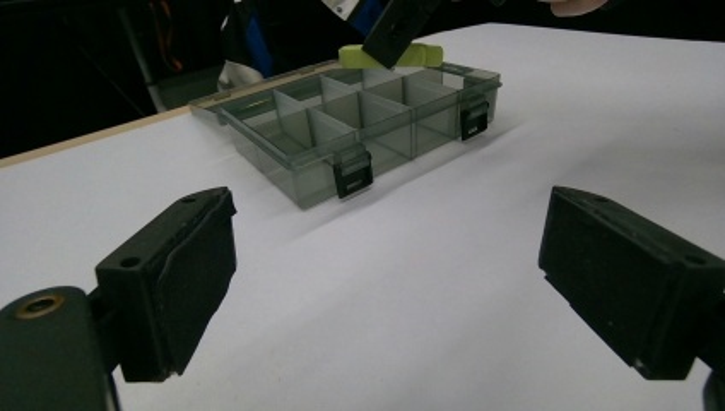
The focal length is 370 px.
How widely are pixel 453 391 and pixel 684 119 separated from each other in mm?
324

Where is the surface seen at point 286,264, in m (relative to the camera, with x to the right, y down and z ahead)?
(-0.040, 0.032, 0.200)

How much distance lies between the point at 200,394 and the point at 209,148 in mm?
236

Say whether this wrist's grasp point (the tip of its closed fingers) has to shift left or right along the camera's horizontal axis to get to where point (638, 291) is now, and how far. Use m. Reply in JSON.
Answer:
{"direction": "right", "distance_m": 0.042}

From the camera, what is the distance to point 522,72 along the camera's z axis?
1.449 feet

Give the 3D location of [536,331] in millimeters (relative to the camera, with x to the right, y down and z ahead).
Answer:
(74, 53, 154)

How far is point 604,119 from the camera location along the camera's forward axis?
1.047 ft

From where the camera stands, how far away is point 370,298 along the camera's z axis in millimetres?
176

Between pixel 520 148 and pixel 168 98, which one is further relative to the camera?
pixel 168 98

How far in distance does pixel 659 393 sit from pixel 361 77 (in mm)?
324

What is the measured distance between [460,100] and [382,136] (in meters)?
0.07

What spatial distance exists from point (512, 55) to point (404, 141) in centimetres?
34.1

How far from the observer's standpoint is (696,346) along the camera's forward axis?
0.07 meters

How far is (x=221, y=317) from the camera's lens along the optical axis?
0.17m

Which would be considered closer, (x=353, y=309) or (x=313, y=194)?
(x=353, y=309)

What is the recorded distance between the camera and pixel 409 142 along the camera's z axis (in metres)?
0.27

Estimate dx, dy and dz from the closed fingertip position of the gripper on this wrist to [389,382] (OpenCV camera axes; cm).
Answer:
(0.0, 6.2, 2.9)

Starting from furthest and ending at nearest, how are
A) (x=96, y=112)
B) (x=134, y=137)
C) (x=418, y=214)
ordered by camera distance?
(x=96, y=112)
(x=134, y=137)
(x=418, y=214)

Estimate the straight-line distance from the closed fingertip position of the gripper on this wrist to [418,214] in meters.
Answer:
0.12

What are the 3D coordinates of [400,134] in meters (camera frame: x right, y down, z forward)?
(0.028, -0.049, 0.259)

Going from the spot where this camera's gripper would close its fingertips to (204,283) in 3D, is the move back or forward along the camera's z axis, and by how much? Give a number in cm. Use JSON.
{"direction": "back", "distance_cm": 3.1}

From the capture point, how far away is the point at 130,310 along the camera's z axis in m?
0.06

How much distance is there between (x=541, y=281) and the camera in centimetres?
17.6

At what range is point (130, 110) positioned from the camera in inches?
63.72

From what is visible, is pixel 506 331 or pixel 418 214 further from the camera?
pixel 418 214

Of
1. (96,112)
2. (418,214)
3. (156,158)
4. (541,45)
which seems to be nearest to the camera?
(418,214)

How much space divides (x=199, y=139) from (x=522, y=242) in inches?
11.49
